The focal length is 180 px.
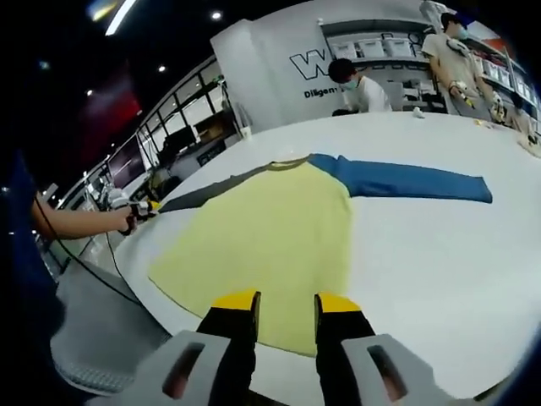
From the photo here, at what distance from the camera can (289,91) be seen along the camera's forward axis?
7.715 ft

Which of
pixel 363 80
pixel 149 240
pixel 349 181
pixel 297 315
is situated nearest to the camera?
pixel 297 315

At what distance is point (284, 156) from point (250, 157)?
0.191m

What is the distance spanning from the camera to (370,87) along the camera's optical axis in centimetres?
104.2

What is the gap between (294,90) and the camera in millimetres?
2328

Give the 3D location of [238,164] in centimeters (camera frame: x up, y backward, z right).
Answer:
(19.5, -67.7, -16.6)

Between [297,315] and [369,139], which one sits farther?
[369,139]

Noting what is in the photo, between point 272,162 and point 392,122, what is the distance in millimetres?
593

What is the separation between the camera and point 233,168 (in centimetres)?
65.1

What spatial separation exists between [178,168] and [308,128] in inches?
88.84

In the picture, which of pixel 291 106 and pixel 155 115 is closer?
pixel 291 106

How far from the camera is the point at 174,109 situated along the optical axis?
3.532m

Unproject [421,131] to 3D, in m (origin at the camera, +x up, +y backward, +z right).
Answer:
(0.303, -0.455, 0.517)

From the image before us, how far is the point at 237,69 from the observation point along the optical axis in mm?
2097

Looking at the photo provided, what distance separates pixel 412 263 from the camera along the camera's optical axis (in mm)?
156

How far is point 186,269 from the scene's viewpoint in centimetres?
27.0

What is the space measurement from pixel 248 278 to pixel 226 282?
1.34 inches

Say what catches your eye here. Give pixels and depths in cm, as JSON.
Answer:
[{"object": "yellow shirt", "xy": [270, 233], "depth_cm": 27.9}]
